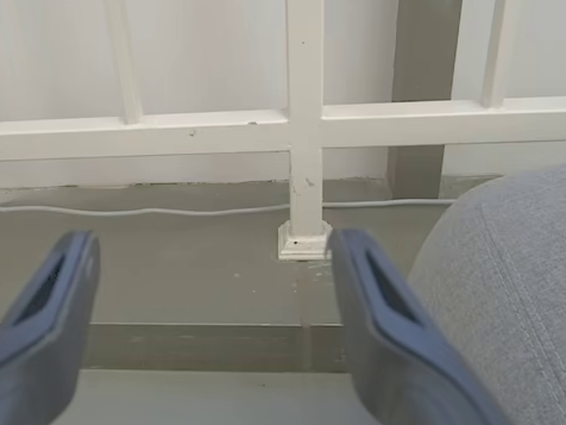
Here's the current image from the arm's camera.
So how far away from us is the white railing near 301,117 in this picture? 65.0 cm.
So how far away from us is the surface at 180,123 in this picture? 65.8 cm.
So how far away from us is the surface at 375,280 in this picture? 9.6 cm.
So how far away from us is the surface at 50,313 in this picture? 8.3 cm.
